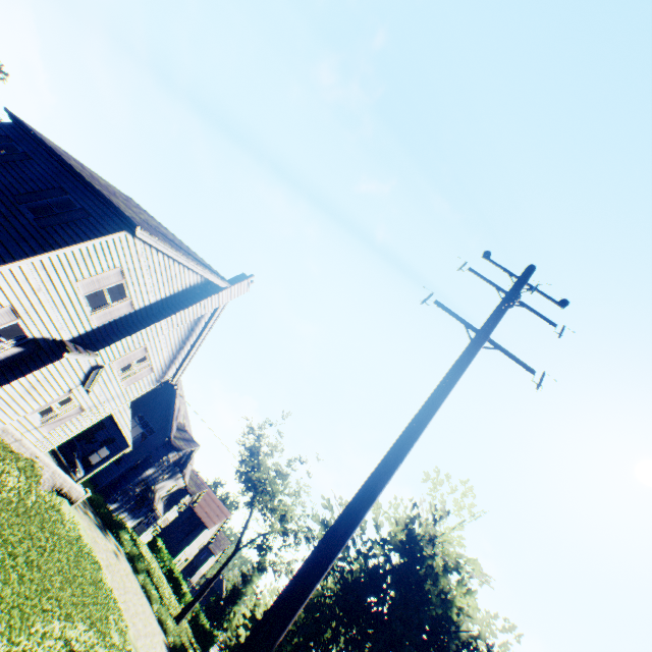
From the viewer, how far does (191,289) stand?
1642cm

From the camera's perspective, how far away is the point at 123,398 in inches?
693

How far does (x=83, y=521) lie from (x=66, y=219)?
58.8 feet

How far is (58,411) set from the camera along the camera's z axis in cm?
1474

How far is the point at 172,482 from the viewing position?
3875 cm

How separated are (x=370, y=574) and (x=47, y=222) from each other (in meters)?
14.4

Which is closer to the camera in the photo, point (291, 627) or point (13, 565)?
point (291, 627)

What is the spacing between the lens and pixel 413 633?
173 inches

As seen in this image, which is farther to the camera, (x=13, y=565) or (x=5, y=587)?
(x=13, y=565)

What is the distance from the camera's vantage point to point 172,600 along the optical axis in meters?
36.2

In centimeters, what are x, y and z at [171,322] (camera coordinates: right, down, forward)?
(-754, -17, 1592)

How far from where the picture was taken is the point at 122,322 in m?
14.4

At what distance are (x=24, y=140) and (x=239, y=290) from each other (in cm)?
1139

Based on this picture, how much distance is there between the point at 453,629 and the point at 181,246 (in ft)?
59.7

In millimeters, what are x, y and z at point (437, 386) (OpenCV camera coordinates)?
(1575, 856, 4602)

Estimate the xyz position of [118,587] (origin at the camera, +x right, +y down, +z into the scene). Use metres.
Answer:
(-12.04, 15.18, 18.94)

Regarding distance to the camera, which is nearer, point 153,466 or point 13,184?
point 13,184

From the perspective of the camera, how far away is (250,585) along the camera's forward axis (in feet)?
213

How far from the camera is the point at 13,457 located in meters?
13.7

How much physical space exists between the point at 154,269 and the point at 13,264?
4613mm

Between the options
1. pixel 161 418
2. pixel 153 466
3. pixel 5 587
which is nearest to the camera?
pixel 5 587

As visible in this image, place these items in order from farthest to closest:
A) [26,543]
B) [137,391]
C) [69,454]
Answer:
[69,454], [137,391], [26,543]

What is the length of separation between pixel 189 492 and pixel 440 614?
45.0 meters
